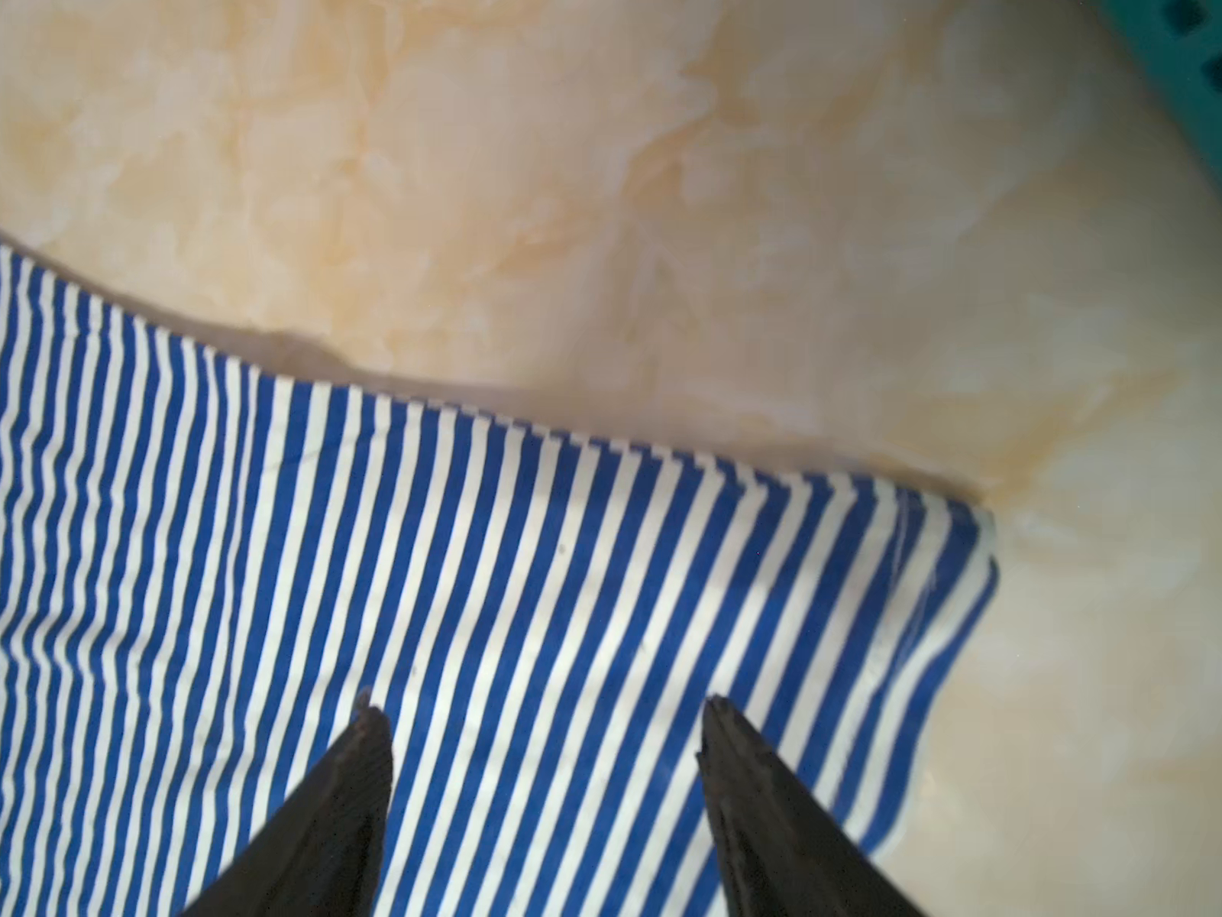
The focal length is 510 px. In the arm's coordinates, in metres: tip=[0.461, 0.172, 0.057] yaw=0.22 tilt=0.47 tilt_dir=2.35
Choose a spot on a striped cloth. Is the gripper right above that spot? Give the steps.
Striped cloth: at (149, 545)
Going straight down, the gripper lands at: (581, 635)
Error right in the picture ≈ -0.137 m
Error up in the picture ≈ 0.014 m
Picture right, in the arm's axes = (cos(yaw), sin(yaw)) = (cos(0.22), sin(0.22)) = (0.976, 0.218)
Picture up, in the arm's axes = (-sin(yaw), cos(yaw)) = (-0.218, 0.976)
Move = error right · picture right + error up · picture up = -0.137 · (0.976, 0.218) + 0.014 · (-0.218, 0.976) = (-0.137, -0.016) m
Goal = tip + move = (0.461, 0.172) + (-0.137, -0.016) = (0.324, 0.156) m
Distance to move = √((-0.137)² + (-0.016)²) = 0.138 m
Lined up (within 0.02 m)? 0.138 ≥ 0.02, so no
